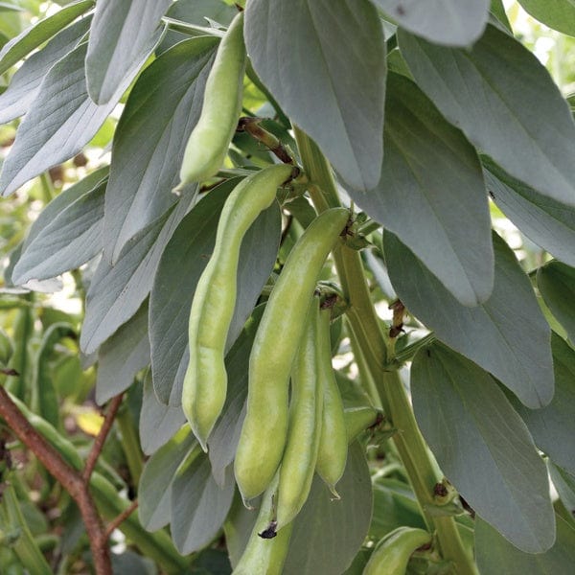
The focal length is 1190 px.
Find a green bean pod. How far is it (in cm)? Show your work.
Position in the image: (280, 355)
Edges: (245, 501), (320, 214)
Span in pixels = sqrt((320 - 245)^2 + (501 - 214)^2) = 297 px
Real span ≈ 12.9 cm
Depth = focal length * real span / span in pixels = 1190 * 12.9 / 297 = 51.7 cm
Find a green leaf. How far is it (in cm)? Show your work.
Position in the image: (432, 194)
Edges: (390, 73), (474, 305)
Span in pixels = sqrt((474 - 390)^2 + (305 - 73)^2) = 247 px
Real span ≈ 10.3 cm
Depth = focal length * real span / span in pixels = 1190 * 10.3 / 247 = 49.6 cm
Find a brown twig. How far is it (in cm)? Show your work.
Position in the image: (102, 437)
Edges: (84, 481), (121, 393)
Span in pixels = sqrt((121 - 84)^2 + (481 - 393)^2) = 95 px
Real span ≈ 6.4 cm
Depth = focal length * real span / span in pixels = 1190 * 6.4 / 95 = 80.2 cm
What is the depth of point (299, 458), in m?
0.512
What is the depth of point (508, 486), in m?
0.569
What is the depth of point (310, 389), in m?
0.532
